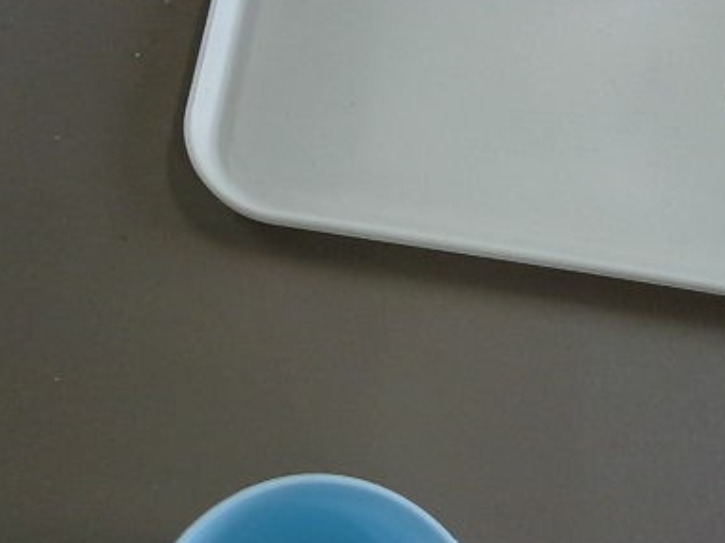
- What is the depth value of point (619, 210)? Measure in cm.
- 30.4 cm.
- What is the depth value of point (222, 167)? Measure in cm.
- 29.3 cm.
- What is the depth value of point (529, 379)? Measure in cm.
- 28.4 cm.
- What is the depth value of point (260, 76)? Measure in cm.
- 30.7 cm.
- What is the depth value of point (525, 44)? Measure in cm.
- 32.1 cm.
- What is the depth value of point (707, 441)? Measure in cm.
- 28.4 cm.
